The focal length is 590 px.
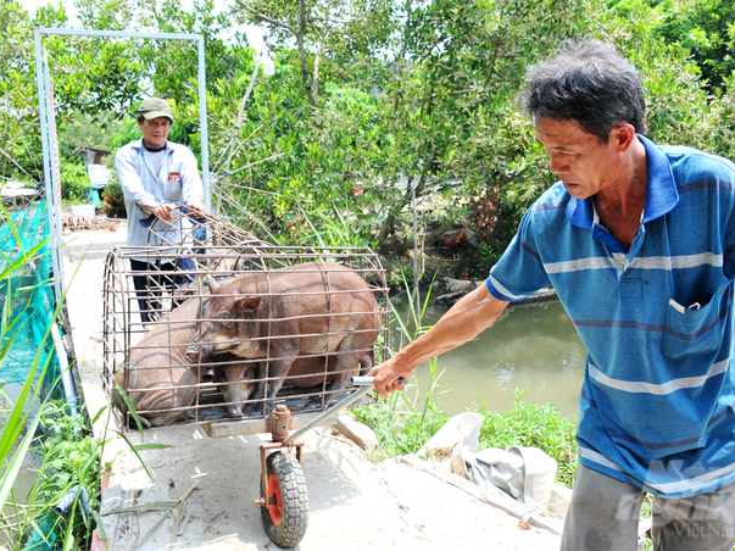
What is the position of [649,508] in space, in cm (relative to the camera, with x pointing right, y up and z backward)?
(168, -139, -346)

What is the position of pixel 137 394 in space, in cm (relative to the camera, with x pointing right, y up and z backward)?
(-114, -59, -295)

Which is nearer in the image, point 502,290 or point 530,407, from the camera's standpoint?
point 502,290

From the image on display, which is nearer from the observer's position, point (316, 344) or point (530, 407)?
point (316, 344)

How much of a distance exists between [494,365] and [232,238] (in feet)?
16.9

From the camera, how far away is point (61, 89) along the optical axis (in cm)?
810

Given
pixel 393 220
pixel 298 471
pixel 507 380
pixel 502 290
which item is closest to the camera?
pixel 502 290

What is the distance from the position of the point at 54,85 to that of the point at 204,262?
5230 millimetres

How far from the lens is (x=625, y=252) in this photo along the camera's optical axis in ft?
5.27

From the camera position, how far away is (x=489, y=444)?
4318 millimetres

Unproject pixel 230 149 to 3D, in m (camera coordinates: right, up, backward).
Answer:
(-1.52, 1.40, -6.57)

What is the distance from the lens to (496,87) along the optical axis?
7560mm

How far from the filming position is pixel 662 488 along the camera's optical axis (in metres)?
1.58

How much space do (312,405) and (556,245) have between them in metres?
1.64

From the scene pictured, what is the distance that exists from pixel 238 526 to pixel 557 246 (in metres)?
2.13

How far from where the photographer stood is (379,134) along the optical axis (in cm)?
769

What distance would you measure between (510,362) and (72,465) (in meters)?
5.99

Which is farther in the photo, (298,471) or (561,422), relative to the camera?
(561,422)

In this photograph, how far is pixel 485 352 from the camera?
8.47m

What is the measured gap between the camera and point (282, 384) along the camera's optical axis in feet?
10.00

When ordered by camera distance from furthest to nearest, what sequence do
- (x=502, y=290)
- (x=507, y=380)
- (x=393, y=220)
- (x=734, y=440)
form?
1. (x=393, y=220)
2. (x=507, y=380)
3. (x=502, y=290)
4. (x=734, y=440)

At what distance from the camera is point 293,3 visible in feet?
25.1

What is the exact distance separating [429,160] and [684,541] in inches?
265
